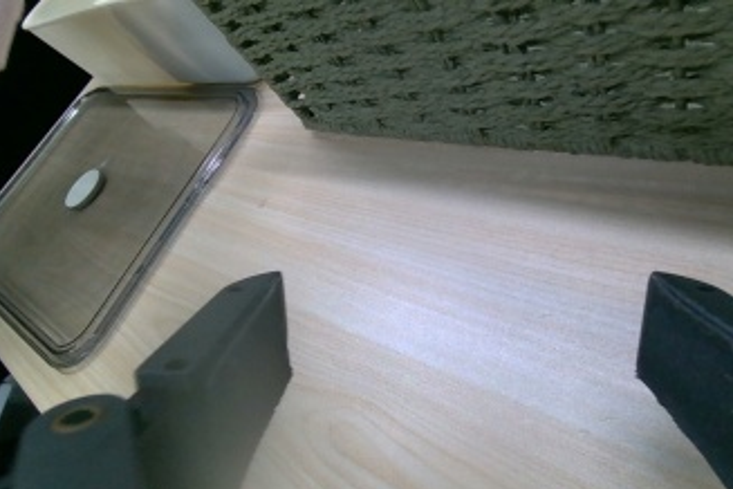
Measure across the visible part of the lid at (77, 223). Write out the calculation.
True size ~ 20.3 cm
Edge pixels: (10, 321), (172, 89)
Size in pixels = sqrt((172 - 10)**2 + (321 - 89)**2) = 283 px
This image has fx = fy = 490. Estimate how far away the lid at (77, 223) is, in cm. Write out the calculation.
Depth = focal length * true size / size in pixels = 490 * 20.3 / 283 = 35.1 cm
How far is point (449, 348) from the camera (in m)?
0.17
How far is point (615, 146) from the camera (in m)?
0.16
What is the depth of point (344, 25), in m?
0.18
